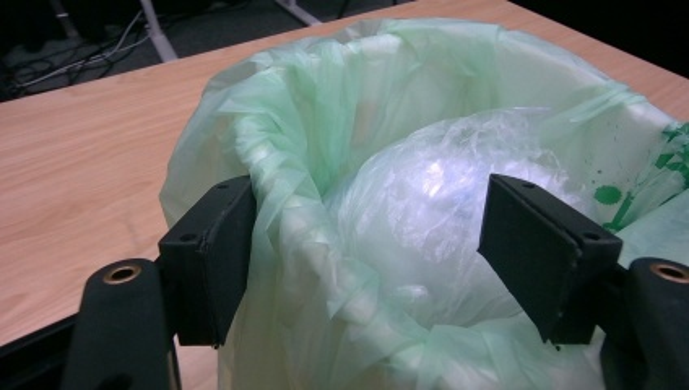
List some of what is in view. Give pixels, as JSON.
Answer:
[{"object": "green bag", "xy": [285, 163]}]

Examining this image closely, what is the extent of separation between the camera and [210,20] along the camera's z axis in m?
1.91

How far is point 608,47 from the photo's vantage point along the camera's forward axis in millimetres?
506

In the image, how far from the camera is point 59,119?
33.9cm

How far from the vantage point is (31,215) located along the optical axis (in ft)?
0.87

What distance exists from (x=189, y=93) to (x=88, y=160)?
0.397 ft

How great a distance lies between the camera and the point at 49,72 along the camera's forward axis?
1.50 m

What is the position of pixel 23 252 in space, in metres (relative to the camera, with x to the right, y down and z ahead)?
(-0.224, 0.040, 0.244)

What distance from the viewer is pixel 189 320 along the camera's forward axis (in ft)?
0.23

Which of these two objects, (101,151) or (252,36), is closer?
(101,151)

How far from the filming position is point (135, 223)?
0.868 ft

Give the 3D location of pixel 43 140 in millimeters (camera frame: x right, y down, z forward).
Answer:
(-274, -50, 318)

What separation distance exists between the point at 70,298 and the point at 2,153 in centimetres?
17.8

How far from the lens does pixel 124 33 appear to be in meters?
1.71

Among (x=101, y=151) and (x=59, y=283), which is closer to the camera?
(x=59, y=283)

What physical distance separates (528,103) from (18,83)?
1.89 m

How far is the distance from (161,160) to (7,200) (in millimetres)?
113

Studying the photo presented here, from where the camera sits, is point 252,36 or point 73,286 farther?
point 252,36
